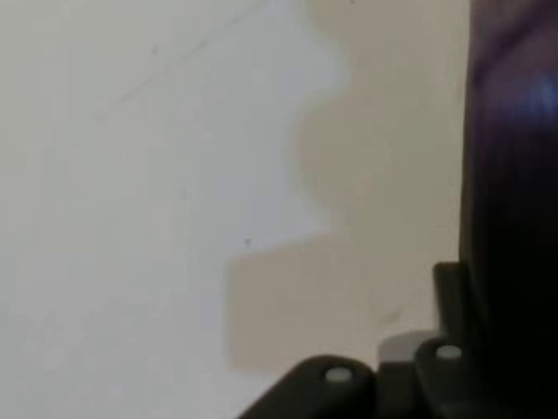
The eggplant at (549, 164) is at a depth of 0.151m.
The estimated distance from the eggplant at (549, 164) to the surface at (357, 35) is 0.105m.
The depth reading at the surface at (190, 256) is 0.263m.
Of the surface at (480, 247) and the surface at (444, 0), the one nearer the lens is the surface at (480, 247).
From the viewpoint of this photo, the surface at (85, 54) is 0.272m away.
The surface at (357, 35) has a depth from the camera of 0.247m.
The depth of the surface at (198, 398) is 0.263m.
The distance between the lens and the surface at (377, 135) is 0.246m.
